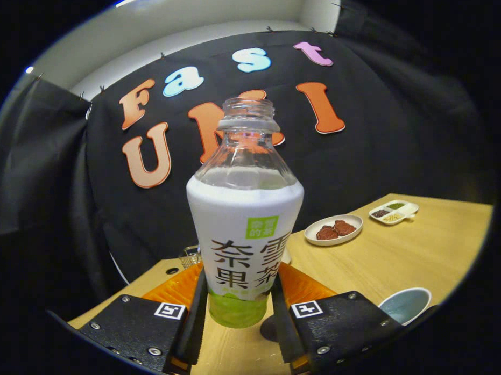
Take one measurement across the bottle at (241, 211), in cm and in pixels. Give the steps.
Real span ≈ 5.3 cm
Opposite edges: (186, 193), (292, 228)
Span in the image = √((292 - 186)² + (228 - 193)²) = 112 px
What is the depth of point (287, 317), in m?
0.061
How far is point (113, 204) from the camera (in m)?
0.748
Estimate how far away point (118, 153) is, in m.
0.764
